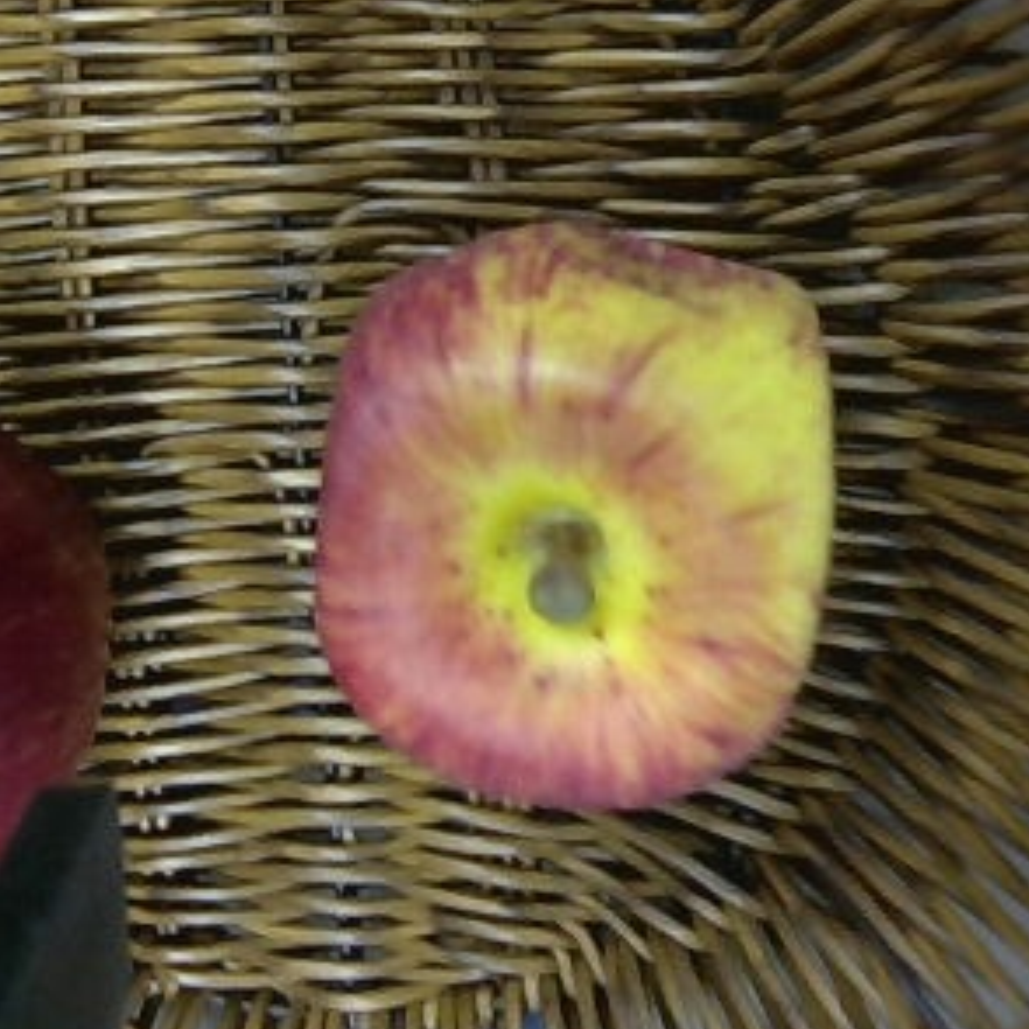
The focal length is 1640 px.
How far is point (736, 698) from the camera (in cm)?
17.7
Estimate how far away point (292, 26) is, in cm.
23.6
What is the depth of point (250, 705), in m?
0.26
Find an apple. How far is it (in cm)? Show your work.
Location: (575, 491)
Opposite edges: (541, 802), (608, 228)
Apparent size = √((608 − 541)² + (802 − 228)²) = 578 px
Actual size ≈ 6.6 cm
Distance = focal length × actual size ÷ apparent size = 1640 × 6.6 ÷ 578 = 18.7 cm
